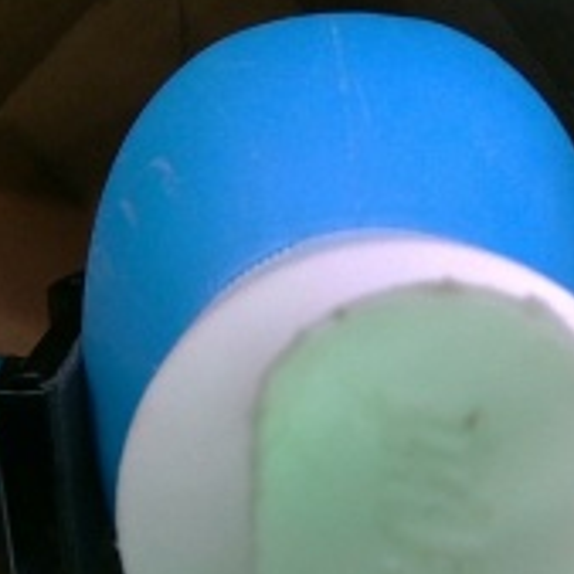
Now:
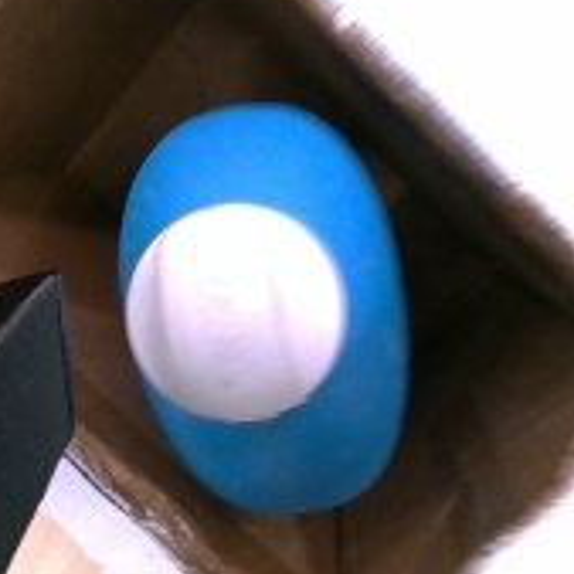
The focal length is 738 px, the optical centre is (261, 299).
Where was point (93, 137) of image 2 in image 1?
[36, 73]
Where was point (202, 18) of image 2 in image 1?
out of view
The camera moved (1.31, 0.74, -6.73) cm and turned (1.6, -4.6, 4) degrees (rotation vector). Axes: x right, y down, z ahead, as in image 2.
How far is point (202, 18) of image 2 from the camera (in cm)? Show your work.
In image 1: out of view, so can't triangulate
Depth ≈ 28.5 cm
